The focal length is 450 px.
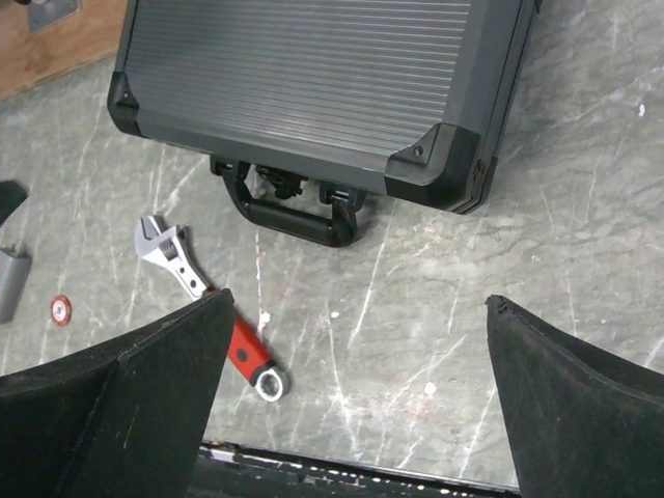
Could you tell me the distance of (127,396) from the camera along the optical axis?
3.67 inches

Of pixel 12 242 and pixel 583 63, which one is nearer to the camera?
pixel 583 63

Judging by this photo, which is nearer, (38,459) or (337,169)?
(38,459)

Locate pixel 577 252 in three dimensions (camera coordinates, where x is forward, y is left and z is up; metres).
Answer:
(0.315, -0.181, -0.003)

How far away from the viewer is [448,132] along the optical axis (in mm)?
262

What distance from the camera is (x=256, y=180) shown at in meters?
0.451

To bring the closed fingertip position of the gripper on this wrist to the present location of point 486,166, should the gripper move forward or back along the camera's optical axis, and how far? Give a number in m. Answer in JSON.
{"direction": "forward", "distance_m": 0.145}

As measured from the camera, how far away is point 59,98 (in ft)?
2.022

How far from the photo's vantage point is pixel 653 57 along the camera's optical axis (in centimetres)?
29.1

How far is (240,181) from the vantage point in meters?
0.414

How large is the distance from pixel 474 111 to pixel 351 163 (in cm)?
8.4

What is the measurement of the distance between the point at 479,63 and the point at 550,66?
106 millimetres

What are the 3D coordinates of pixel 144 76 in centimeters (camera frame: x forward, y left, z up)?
(39.1, 15.6, 14.5)

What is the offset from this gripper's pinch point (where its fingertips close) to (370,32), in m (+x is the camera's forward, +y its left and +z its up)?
(0.141, -0.017, 0.159)

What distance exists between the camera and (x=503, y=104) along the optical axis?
0.961 feet

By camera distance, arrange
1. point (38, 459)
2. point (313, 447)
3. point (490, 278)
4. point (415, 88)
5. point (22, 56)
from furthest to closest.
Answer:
point (22, 56) → point (313, 447) → point (490, 278) → point (415, 88) → point (38, 459)

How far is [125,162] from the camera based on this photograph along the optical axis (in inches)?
21.79

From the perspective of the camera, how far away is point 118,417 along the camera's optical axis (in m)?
0.090

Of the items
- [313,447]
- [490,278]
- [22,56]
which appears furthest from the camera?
[22,56]

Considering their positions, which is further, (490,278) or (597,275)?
(490,278)

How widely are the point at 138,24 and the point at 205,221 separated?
0.625ft

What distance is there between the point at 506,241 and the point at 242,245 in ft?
0.853

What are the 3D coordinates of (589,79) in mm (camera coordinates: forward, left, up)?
(311, -189, 124)

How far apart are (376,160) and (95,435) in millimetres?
232

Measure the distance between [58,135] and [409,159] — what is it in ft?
1.764

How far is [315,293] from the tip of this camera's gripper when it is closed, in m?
0.277

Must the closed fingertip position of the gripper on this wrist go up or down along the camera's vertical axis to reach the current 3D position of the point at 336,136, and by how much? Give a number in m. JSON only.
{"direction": "up", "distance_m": 0.093}
